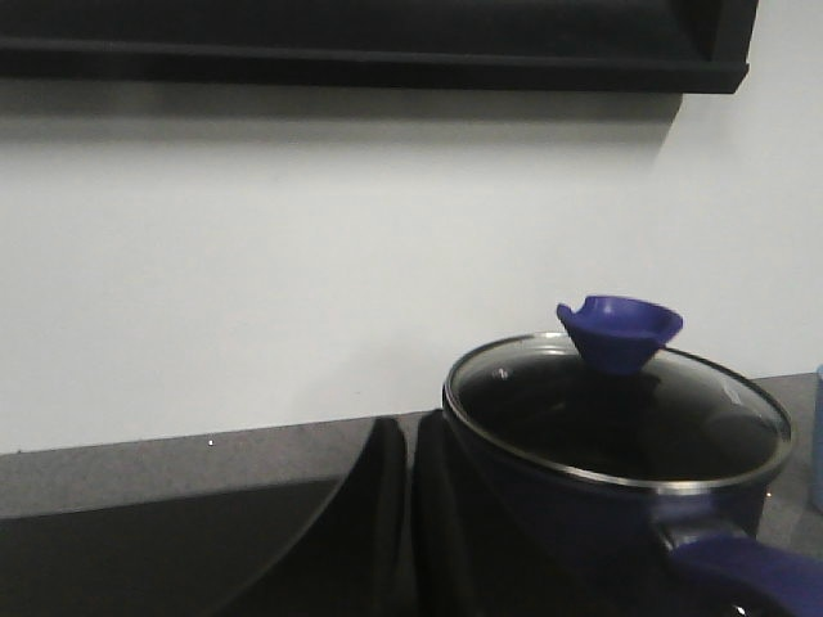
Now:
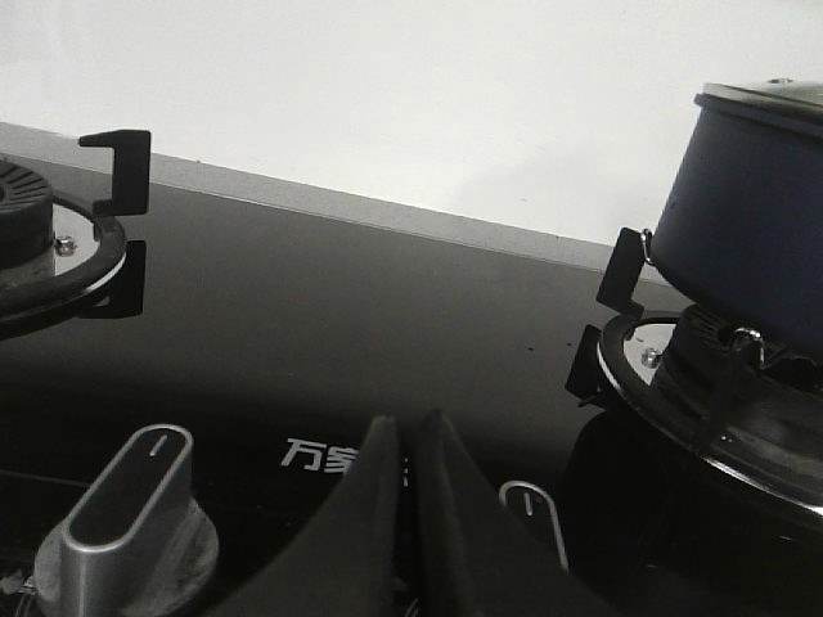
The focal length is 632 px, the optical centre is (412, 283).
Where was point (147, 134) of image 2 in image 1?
out of view
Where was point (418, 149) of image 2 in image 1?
[245, 378]
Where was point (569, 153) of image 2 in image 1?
[387, 343]
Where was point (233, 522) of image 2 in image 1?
out of view
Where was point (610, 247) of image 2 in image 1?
hidden
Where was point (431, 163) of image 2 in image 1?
[261, 386]
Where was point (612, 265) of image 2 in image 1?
hidden
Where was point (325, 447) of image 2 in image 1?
out of view
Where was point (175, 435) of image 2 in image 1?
out of view
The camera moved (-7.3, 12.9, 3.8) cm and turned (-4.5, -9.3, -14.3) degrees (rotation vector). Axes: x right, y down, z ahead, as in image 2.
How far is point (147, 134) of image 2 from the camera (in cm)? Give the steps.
Same point in image 1: out of view, so can't triangulate
Depth ~ 36.9 cm
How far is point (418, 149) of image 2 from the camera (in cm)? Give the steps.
Same point in image 1: (245, 378)
Lens distortion: small
Corrected for the turn = (245, 378) rotated by (4.5, 9.3, 14.3) degrees = (339, 296)
Disparity in y = 296 - 149 = 147 px
Pixels from centre = 296 - 283 = 13 px
Depth = (focal length * move down - pixels from centre * move ahead) / disparity = (632 * 12.9 - 13 * 3.8) / 147 = (8152.8 - 49.4) / 147 = 8103.4 / 147 = 55.1 cm
